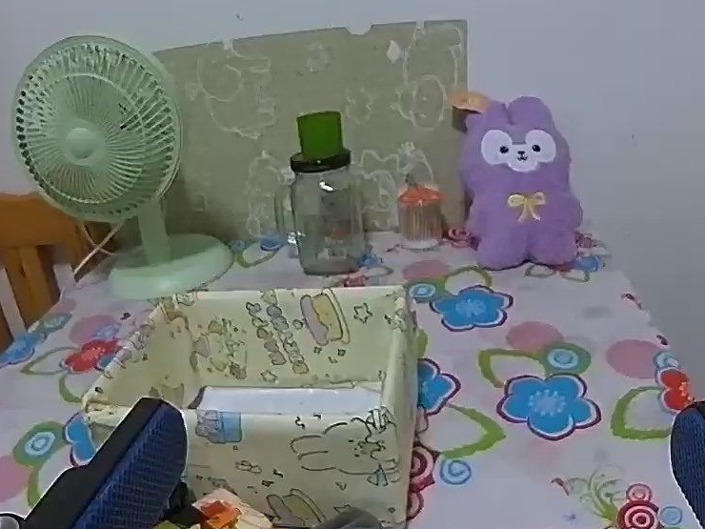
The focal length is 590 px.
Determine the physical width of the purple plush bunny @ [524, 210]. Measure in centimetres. 12.3 centimetres
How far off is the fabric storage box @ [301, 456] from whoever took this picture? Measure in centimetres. 30.3 centimetres
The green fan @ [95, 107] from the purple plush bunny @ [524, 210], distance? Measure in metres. 0.487 metres
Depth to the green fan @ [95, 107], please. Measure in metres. 0.533 metres
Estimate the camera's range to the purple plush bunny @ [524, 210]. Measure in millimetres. 666 millimetres
